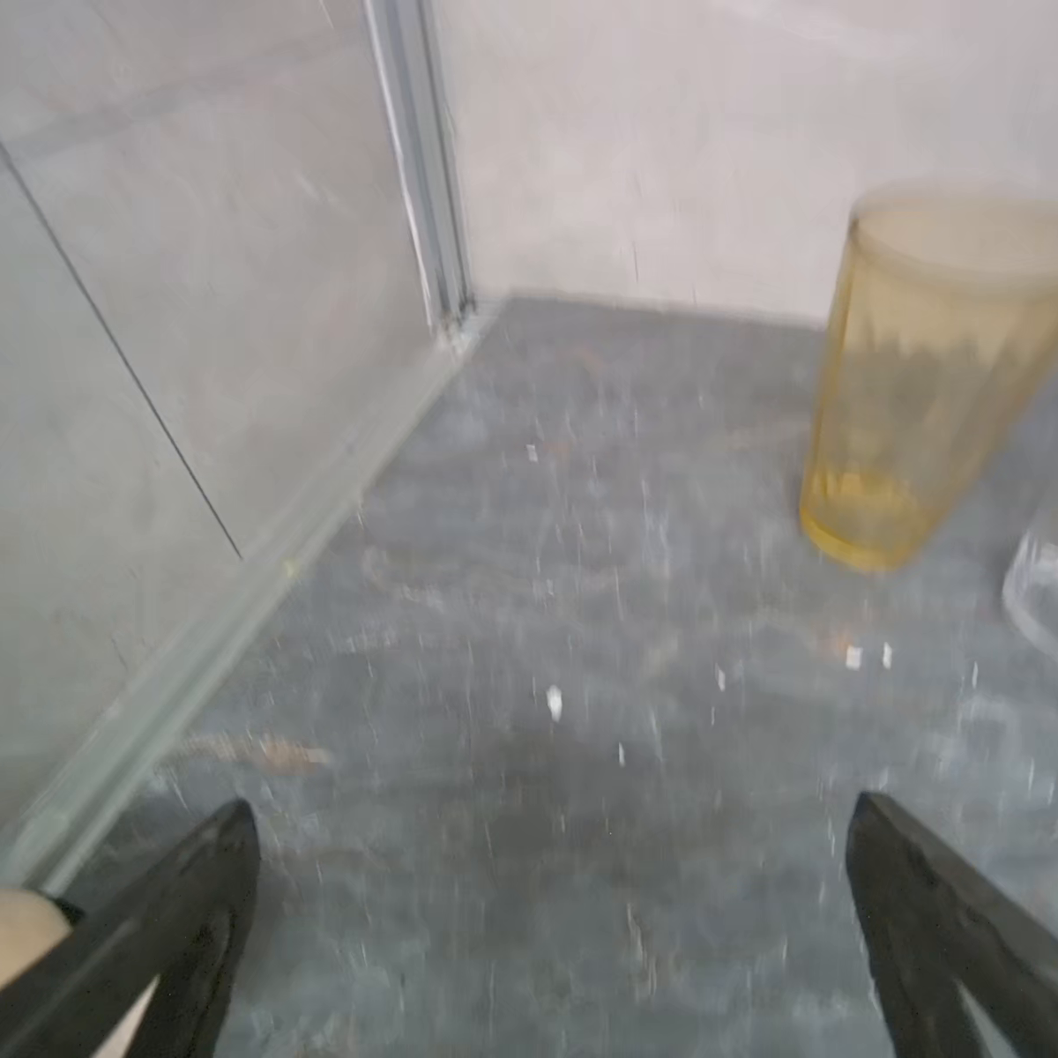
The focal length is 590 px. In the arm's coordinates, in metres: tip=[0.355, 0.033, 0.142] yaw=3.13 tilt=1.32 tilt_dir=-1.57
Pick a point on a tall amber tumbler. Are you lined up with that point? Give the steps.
Tall amber tumbler: at (917, 402)
Going straight down, the gripper lands at: (570, 1020)
Offset right in the picture ≈ 0.135 m
Offset up in the picture ≈ 0.153 m
Picture right, in the arm's axes = (cos(yaw), sin(yaw)) = (cos(3.13), sin(3.13)) = (-1.000, 0.012)
Picture up, in the arm's axes = (-sin(yaw), cos(yaw)) = (-0.012, -1.000)
Move = offset right × picture right + offset up × picture up = 0.135 × (-1.000, 0.012) + 0.153 × (-0.012, -1.000) = (-0.137, -0.151) m
Goal = tip + move = (0.355, 0.033) + (-0.137, -0.151) = (0.218, -0.118) m
Length of the move = √((-0.137)² + (-0.151)²) = 0.204 m
Lined up (within 0.02 m)? 0.204 ≥ 0.02, so no
